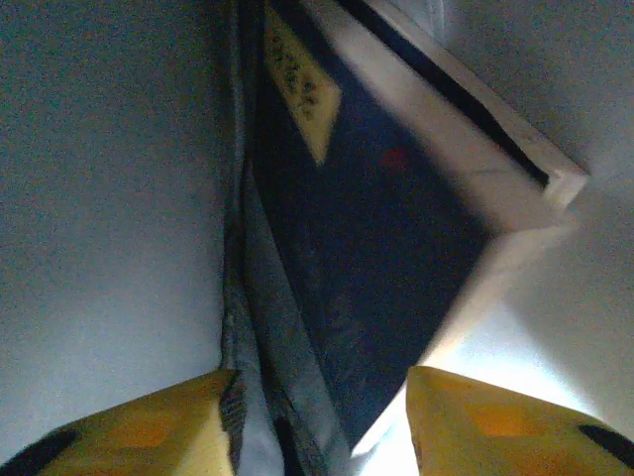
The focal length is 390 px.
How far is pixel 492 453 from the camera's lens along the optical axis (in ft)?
0.186

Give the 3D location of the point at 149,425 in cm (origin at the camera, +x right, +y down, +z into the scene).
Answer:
(-3.1, 3.4, 7.0)

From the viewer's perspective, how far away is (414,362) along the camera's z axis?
10.3cm

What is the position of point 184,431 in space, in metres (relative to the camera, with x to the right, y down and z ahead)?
(-0.022, 0.032, 0.063)

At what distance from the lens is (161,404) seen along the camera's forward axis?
0.238 ft

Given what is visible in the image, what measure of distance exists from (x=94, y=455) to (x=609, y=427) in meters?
0.081

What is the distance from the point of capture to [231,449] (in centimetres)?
7.4

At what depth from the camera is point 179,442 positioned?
0.197 feet

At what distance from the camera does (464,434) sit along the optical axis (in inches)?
2.39

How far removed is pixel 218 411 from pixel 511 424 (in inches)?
2.09

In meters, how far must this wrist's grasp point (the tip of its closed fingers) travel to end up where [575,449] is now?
0.052

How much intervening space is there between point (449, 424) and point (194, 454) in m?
0.041

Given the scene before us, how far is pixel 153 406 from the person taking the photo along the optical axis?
0.072 metres

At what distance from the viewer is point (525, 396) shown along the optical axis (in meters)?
0.072

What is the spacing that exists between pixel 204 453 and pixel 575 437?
0.057 meters

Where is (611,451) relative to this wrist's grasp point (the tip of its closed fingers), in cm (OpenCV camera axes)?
(4.1, -0.4, -3.7)

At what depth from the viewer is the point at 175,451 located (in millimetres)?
58

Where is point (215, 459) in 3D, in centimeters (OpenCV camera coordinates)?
(-1.7, 3.7, 6.4)
